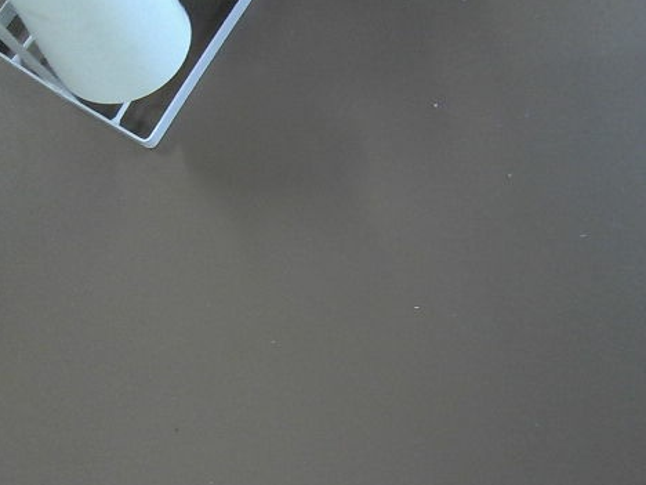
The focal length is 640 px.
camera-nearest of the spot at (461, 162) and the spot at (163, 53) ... The spot at (163, 53).
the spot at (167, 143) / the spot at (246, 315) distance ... 12.5 cm.
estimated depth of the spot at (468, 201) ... 41.6 cm.
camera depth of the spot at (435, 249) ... 41.1 cm.
